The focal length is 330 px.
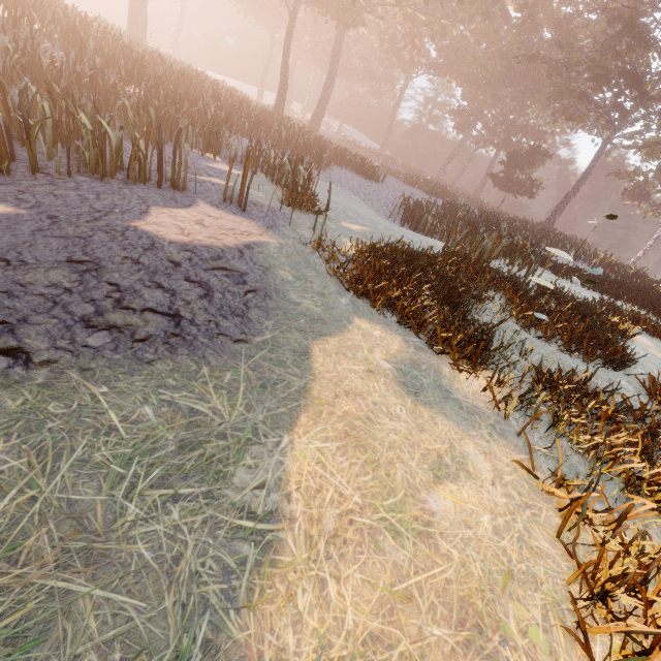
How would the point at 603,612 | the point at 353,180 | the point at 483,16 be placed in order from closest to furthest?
the point at 603,612, the point at 353,180, the point at 483,16

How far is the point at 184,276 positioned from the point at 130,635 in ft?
11.8

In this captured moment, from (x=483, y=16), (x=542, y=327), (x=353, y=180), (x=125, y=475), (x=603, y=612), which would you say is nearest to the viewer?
(x=125, y=475)

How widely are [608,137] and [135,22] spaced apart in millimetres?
43621

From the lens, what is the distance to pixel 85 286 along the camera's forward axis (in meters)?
3.42

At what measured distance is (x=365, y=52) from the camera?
52.4m

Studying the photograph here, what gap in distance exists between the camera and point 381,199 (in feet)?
68.9

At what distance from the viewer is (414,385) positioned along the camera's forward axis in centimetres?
387

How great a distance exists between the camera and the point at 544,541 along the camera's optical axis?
262 centimetres

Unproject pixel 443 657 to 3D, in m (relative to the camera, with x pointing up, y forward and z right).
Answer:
(-1.73, 1.75, 0.60)

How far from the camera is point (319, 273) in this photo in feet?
19.1

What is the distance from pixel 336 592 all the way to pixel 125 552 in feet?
3.74

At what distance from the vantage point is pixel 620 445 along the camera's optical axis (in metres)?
3.77

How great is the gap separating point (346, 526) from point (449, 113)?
65.6 metres

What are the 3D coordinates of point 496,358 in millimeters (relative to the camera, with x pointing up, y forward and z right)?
(-460, 5352, 2684)

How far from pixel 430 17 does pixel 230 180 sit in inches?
1670

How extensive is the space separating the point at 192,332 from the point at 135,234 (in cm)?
247

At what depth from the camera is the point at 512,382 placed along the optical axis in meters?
4.87

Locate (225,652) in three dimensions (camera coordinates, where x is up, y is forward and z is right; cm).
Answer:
(-147, 151, -48)

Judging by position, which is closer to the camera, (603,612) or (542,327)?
(603,612)

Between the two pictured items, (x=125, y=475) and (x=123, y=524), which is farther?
(x=125, y=475)

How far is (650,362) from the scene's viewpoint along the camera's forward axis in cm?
759

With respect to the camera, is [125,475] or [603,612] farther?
[603,612]
